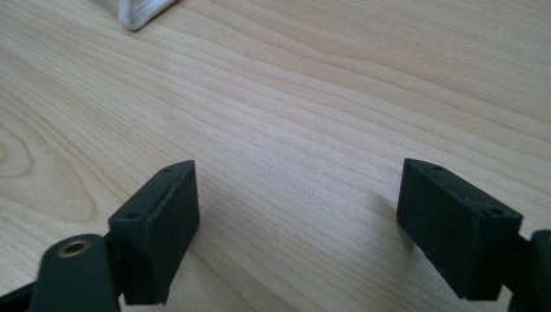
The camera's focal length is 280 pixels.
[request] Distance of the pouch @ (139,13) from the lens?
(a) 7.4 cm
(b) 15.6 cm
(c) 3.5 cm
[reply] b
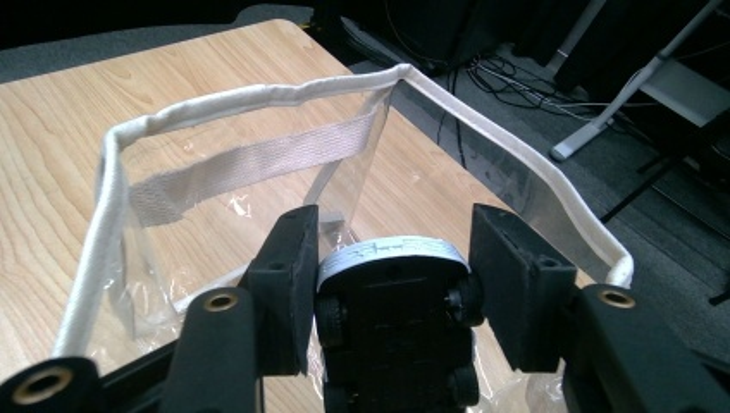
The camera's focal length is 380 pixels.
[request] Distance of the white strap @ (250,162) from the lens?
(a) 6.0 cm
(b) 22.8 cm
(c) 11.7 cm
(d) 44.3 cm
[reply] b
